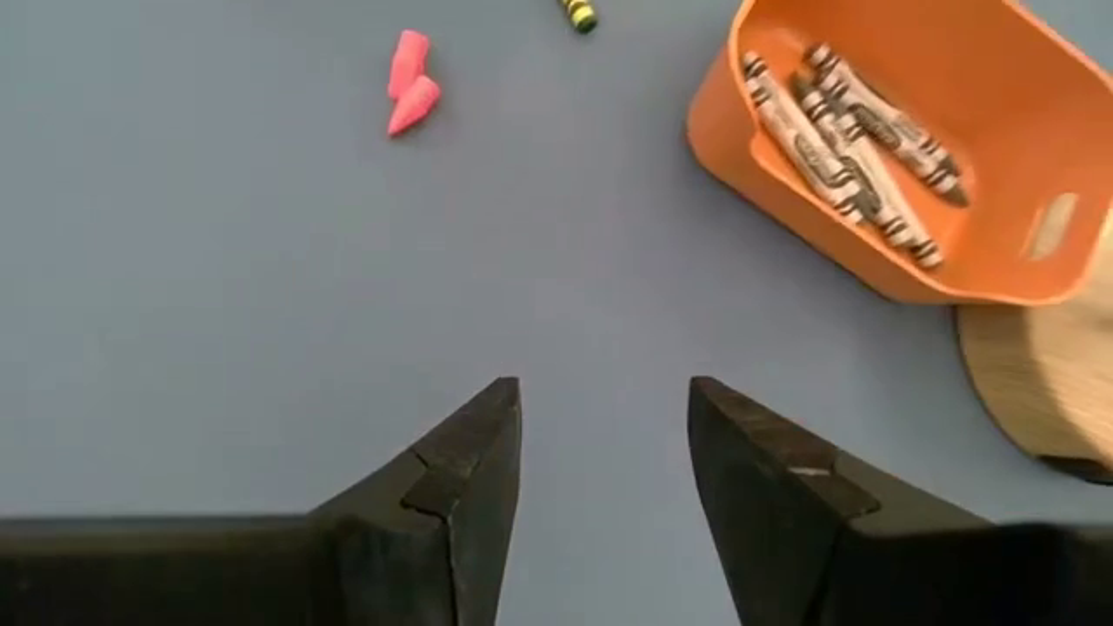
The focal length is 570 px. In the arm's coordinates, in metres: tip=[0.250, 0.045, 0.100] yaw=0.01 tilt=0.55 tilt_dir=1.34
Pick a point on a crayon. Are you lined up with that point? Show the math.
Crayon: pixel (828, 63)
Spot straight below the gripper: (544, 411)
Offset right in the image ≈ 0.117 m
Offset up in the image ≈ 0.145 m
Image right, in the arm's axes = (cos(yaw), sin(yaw)) = (cos(0.01), sin(0.01)) = (1.000, 0.010)
Image up, in the arm's axes = (-sin(yaw), cos(yaw)) = (-0.010, 1.000)
Move = offset right × image right + offset up × image up = 0.117 × (1.000, 0.010) + 0.145 × (-0.010, 1.000) = (0.116, 0.146) m
New position = tip + move = (0.250, 0.045) + (0.116, 0.146) = (0.366, 0.191) m
Length of the move = √(0.116² + 0.146²) = 0.186 m
Lined up (within 0.02 m)? 0.186 ≥ 0.02, so no
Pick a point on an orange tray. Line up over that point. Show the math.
Orange tray: pixel (964, 59)
Spot straight below the gripper: (544, 411)
Offset right in the image ≈ 0.166 m
Offset up in the image ≈ 0.140 m
Image right, in the arm's axes = (cos(yaw), sin(yaw)) = (cos(0.01), sin(0.01)) = (1.000, 0.010)
Image up, in the arm's axes = (-sin(yaw), cos(yaw)) = (-0.010, 1.000)
Move = offset right × image right + offset up × image up = 0.166 × (1.000, 0.010) + 0.140 × (-0.010, 1.000) = (0.165, 0.142) m
New position = tip + move = (0.250, 0.045) + (0.165, 0.142) = (0.415, 0.187) m
Length of the move = √(0.165² + 0.142²) = 0.218 m
Lined up before moving (within 0.02 m)? 0.218 ≥ 0.02, so no
